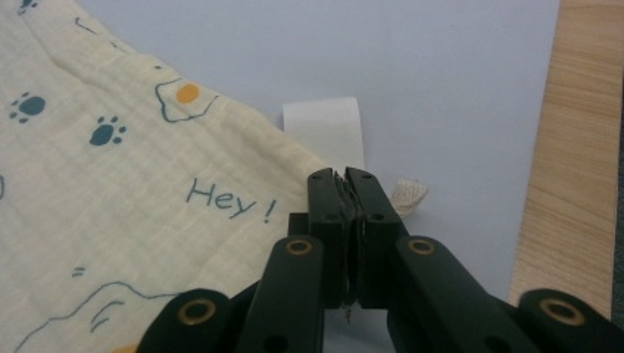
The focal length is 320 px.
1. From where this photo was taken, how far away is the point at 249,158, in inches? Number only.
4.3
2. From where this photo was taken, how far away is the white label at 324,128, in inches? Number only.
5.2
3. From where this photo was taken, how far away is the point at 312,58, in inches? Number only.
5.9
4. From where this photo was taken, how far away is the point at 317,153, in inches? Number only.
4.4
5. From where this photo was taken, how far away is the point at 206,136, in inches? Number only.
5.1
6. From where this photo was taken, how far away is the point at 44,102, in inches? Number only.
5.8
